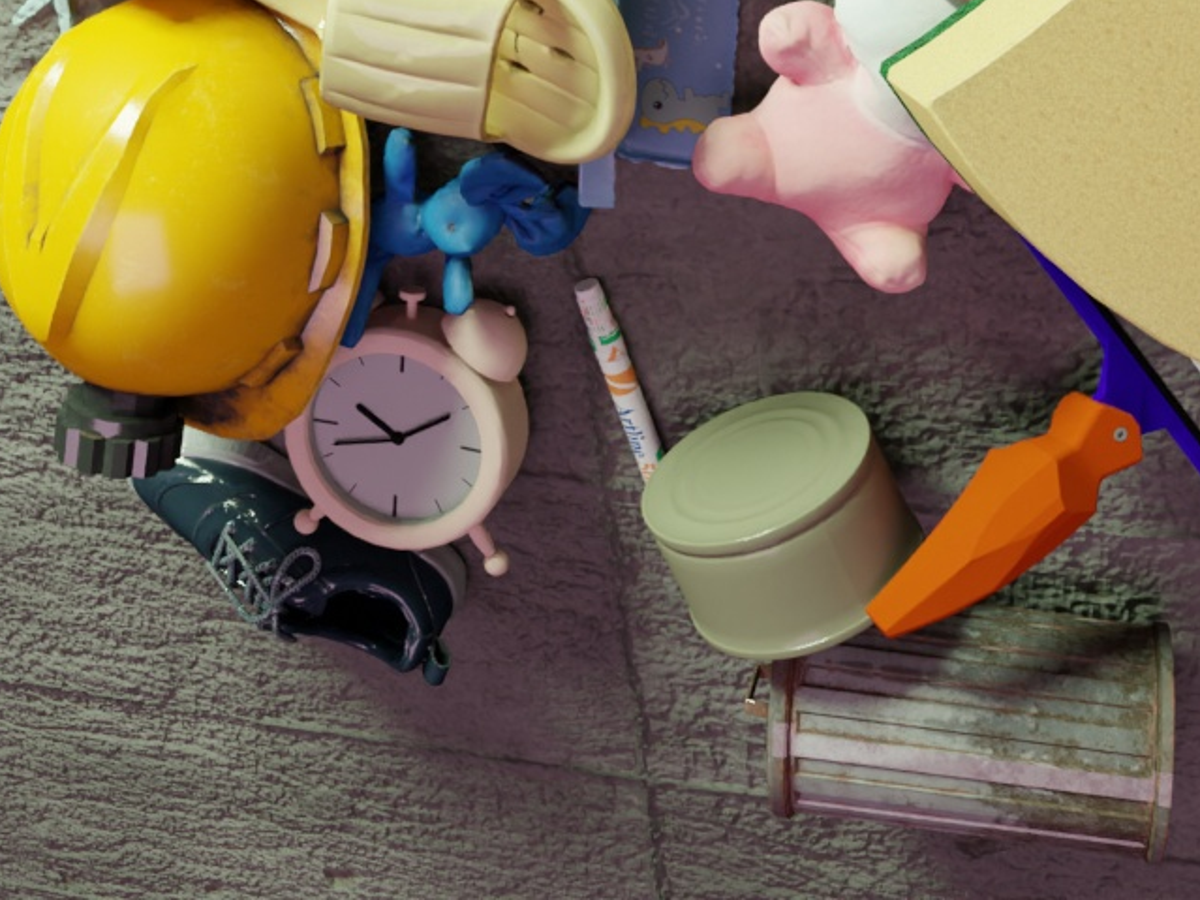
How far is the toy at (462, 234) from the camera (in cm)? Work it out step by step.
Opposite edges: (397, 128), (347, 347)
True size across the line of sight ≈ 11.4 cm
Size in the image = sqrt((397 - 347)^2 + (347 - 128)^2) = 225 px
Focal length ≈ 1720 px
Depth = focal length * true size / size in the image = 1720 * 11.4 / 225 = 87.1 cm
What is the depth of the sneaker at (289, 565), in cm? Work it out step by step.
Opposite edges: (131, 484), (450, 663)
True size across the line of sight ≈ 22.3 cm
Size in the image = sqrt((450 - 131)^2 + (663 - 484)^2) = 366 px
Depth = focal length * true size / size in the image = 1720 * 22.3 / 366 = 104.8 cm
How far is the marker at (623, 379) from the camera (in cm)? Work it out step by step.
Opposite edges: (585, 279), (653, 471)
True size across the line of sight ≈ 11.1 cm
Size in the image = sqrt((653 - 585)^2 + (471 - 279)^2) = 204 px
Depth = focal length * true size / size in the image = 1720 * 11.1 / 204 = 93.6 cm
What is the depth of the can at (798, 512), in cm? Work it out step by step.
Opposite edges: (727, 411), (837, 643)
True size across the line of sight ≈ 13.2 cm
Size in the image = sqrt((837 - 727)^2 + (643 - 411)^2) = 257 px
Depth = focal length * true size / size in the image = 1720 * 13.2 / 257 = 88.3 cm
